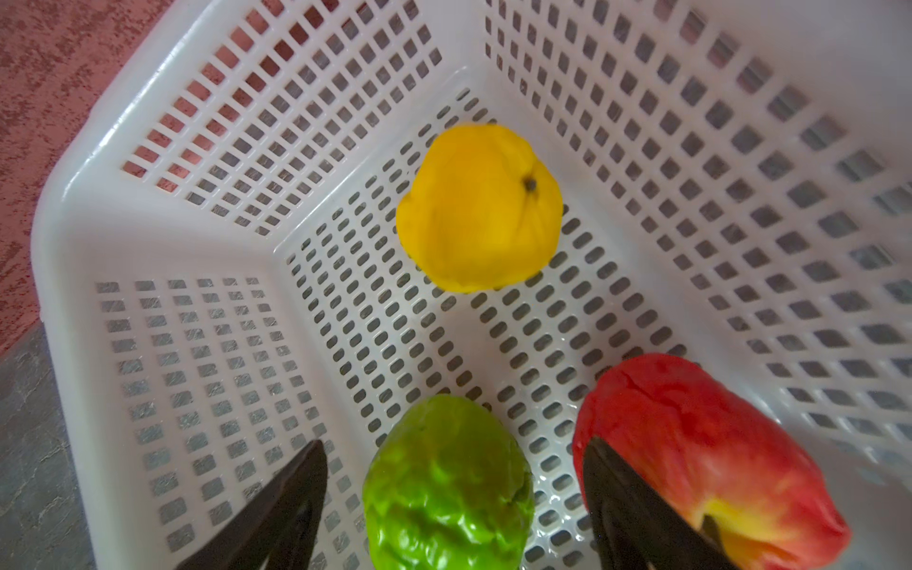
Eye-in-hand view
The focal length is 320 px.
Q1. Does the hand's line of travel pass the green fruit @ <448, 483> at a distance of 16 mm or less?
A1. No

Q2. Does the hand's line of travel pass the yellow fruit @ <501, 198> at a distance of 30 mm or less?
A2. No

Q3. Is the red apple @ <717, 458> left or right of the gripper, and by how much? A rough figure will do.
A3. Right: 76 mm

Q4. What's the camera depth reading for the basket @ <248, 323>? A rough figure will do.
A4. Approx. 195 mm

